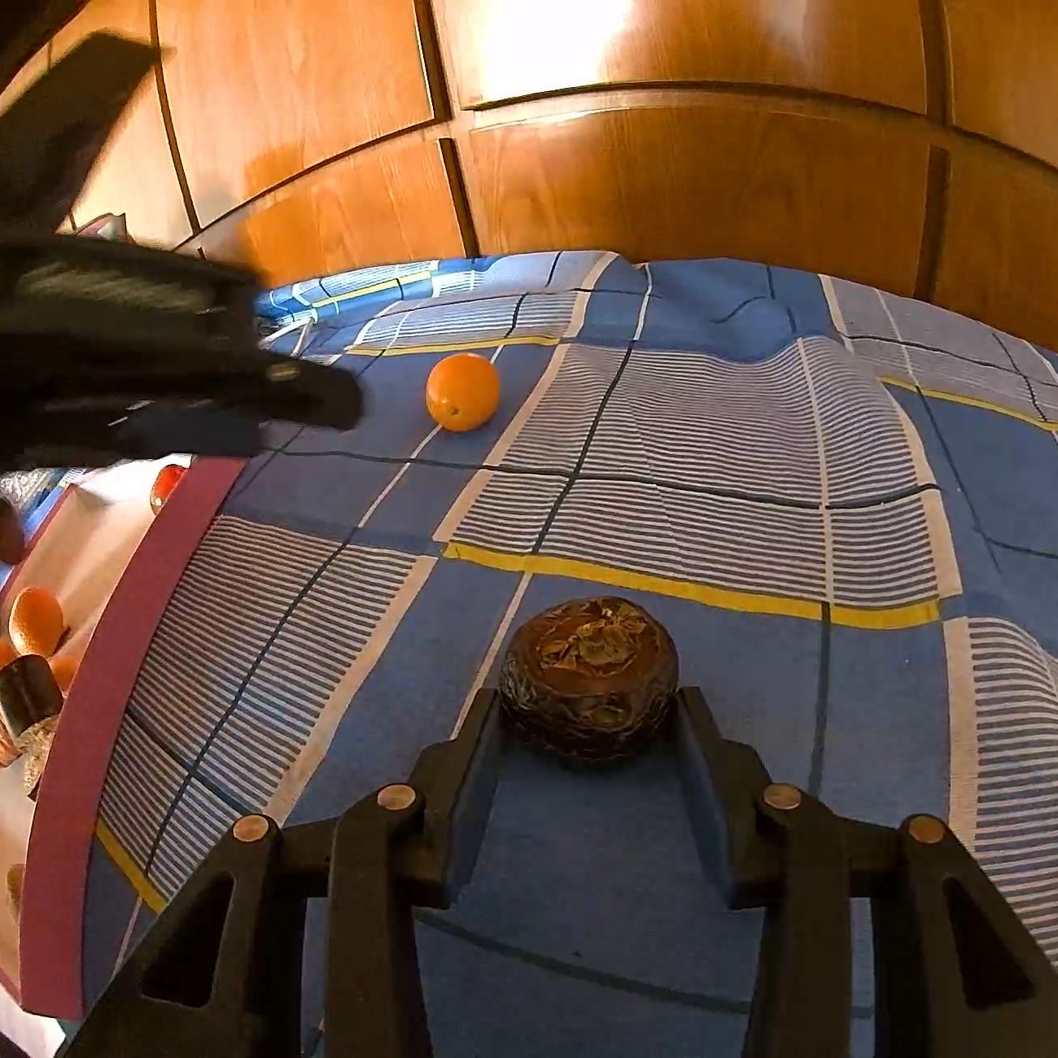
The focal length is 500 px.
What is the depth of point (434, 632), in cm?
14.9
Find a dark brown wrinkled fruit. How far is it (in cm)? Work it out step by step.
Pixel: (590, 670)
Edges: (512, 636), (666, 713)
Size in the image = sqrt((666 - 512)^2 + (713 - 636)^2) = 172 px
True size ≈ 4.1 cm
Distance from the camera = focal length * true size / size in the image = 500 * 4.1 / 172 = 11.9 cm
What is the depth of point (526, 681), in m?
0.112
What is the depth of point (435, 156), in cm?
31.1
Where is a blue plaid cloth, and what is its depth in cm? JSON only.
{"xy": [943, 570], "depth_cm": 12.6}
